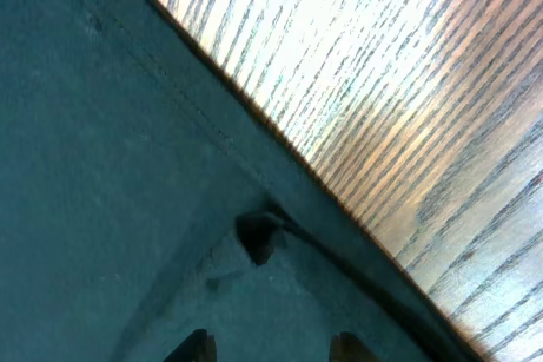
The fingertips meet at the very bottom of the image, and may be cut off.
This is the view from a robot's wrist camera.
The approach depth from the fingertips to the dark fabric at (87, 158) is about 8 cm.
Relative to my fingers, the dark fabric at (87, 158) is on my left.
